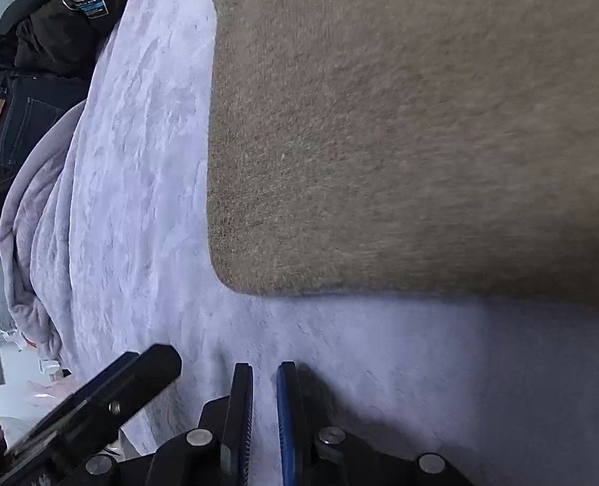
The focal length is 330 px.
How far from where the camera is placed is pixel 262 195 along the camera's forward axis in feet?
0.42

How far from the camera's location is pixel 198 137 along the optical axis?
17.5 cm

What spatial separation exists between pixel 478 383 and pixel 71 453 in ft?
0.52

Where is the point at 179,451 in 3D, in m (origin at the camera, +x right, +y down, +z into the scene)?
(-0.028, 0.050, 0.064)

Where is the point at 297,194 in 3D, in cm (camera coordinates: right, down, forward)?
(-0.1, -1.7, 11.5)

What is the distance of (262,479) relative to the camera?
0.441 feet

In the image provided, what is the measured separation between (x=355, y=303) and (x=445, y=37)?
0.09 metres

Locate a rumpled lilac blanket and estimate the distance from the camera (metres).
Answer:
(41,226), 0.524 metres

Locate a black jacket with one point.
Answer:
[19,88]

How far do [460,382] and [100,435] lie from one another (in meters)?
0.15

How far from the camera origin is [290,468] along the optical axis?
6.6cm

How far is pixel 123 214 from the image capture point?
0.864ft

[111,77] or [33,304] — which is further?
[33,304]

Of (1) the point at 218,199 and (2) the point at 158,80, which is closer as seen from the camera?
(1) the point at 218,199

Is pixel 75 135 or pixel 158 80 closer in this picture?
pixel 158 80

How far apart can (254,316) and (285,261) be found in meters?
0.04

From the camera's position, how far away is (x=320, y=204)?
10.8cm

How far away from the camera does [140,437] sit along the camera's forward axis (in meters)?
0.25

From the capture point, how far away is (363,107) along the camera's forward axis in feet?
0.32
